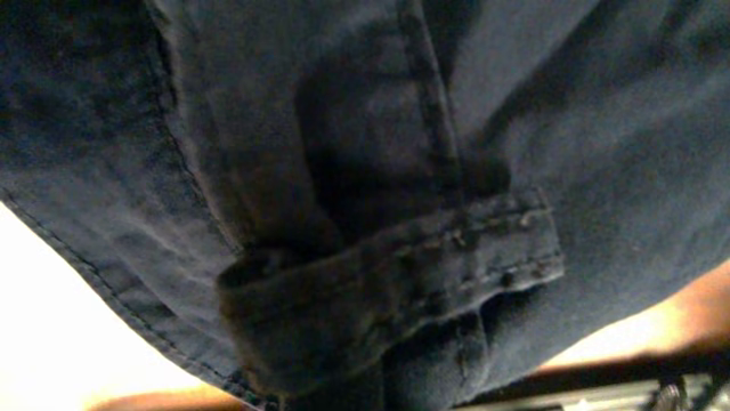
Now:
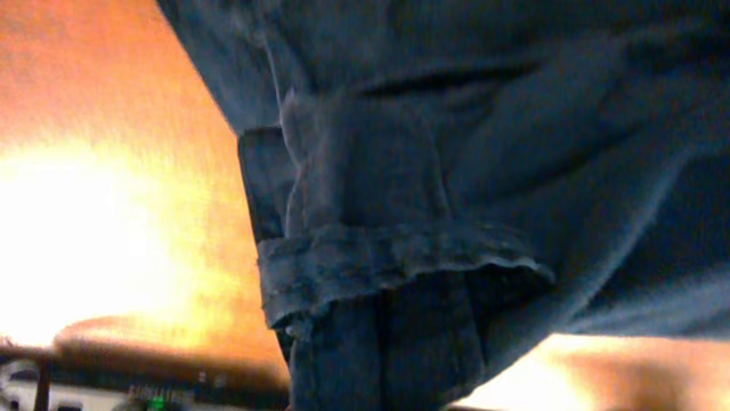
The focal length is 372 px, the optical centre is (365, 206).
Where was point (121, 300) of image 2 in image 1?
[138, 384]
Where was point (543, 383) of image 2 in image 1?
[621, 339]
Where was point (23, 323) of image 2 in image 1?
out of view
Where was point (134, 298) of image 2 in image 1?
[150, 379]
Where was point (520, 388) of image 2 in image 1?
[595, 349]
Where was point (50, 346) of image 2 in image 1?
out of view
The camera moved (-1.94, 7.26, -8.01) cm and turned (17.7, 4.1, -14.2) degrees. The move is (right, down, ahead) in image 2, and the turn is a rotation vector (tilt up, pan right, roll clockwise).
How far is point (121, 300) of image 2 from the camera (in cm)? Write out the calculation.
Same point in image 1: (138, 384)
Lens distortion: small
Corrected for the turn = (138, 384) rotated by (-17.7, -4.1, 14.2) degrees = (-19, 481)
Disparity in y = 481 - 300 = 181 px
Pixels from centre = 481 - 206 = 275 px
Depth = (focal length * move down - pixels from centre * move ahead) / disparity = (372 * 7.26 - 275 * (-8.01)) / 181 = (2700.72 - (-2202.75)) / 181 = 4903.47 / 181 = 27.1 cm
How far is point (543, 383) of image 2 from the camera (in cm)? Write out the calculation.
Same point in image 1: (621, 339)
Lens distortion: small
Corrected for the turn = (621, 339) rotated by (-17.7, -4.1, 14.2) degrees = (570, 549)
Disparity in y = 549 - 383 = 166 px
Pixels from centre = 549 - 206 = 343 px
Depth = (focal length * move down - pixels from centre * move ahead) / disparity = (372 * 7.26 - 343 * (-8.01)) / 166 = (2700.72 - (-2747.43)) / 166 = 5448.15 / 166 = 32.8 cm
